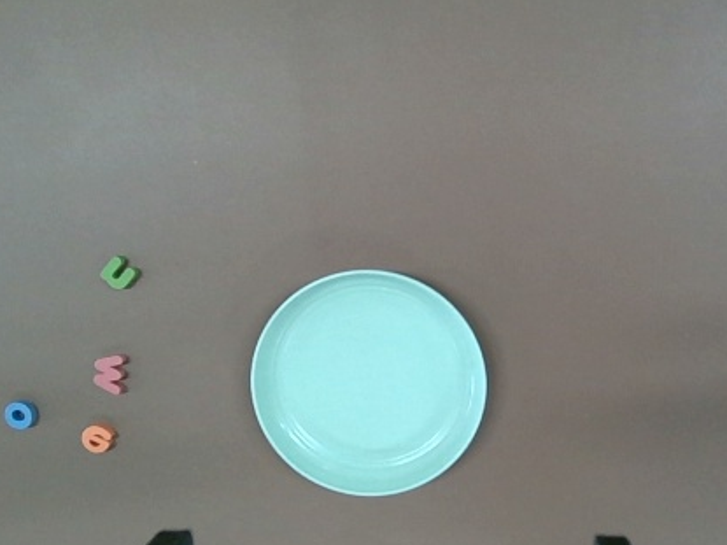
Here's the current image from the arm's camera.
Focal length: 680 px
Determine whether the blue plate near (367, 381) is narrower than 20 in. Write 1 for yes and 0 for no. 1
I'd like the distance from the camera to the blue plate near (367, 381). Maybe 593 mm.
